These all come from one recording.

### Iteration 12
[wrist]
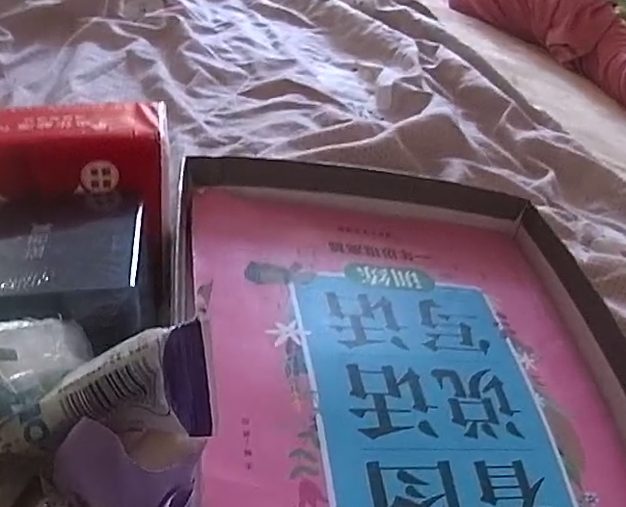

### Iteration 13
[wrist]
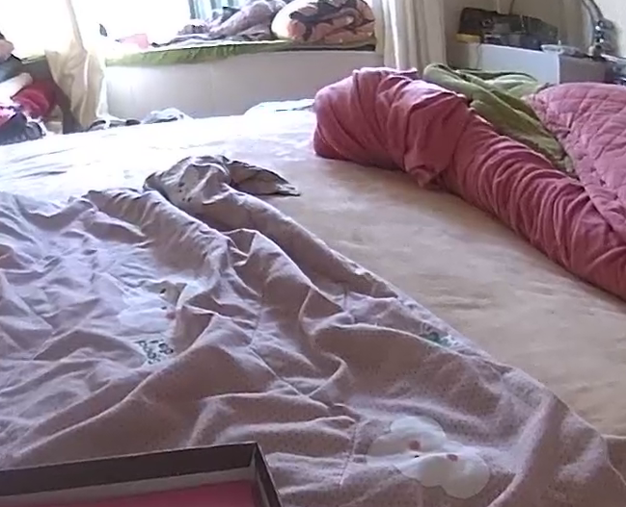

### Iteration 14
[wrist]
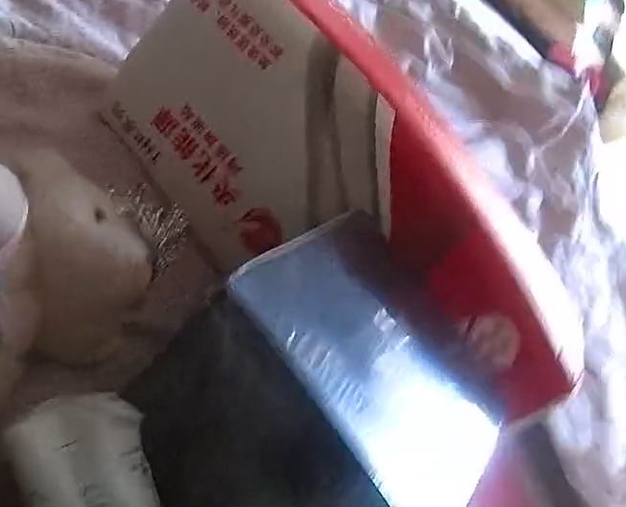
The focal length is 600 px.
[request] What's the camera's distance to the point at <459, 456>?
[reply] The point at <459, 456> sits about 12.3 cm away.
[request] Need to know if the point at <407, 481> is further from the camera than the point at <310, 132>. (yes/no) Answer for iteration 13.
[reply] No.
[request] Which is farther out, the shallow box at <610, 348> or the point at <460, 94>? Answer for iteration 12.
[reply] The point at <460, 94>, by depth.
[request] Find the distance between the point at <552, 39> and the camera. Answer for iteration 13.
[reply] The point at <552, 39> sits about 306.5 cm away.
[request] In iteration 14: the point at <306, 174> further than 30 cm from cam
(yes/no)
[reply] No.
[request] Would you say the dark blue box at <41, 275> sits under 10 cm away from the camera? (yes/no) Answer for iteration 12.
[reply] No.
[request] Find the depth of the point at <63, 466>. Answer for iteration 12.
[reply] Around 14.1 cm.
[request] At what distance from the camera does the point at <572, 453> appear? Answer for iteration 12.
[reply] Estimated at 24.8 cm.
